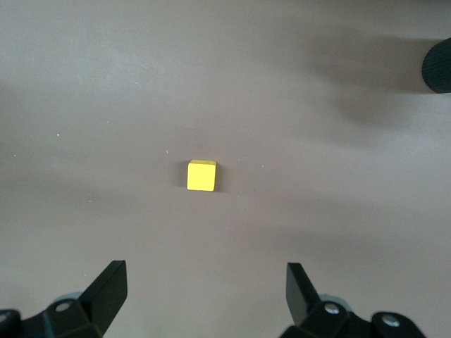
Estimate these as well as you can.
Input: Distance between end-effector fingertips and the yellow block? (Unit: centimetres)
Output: 34.3
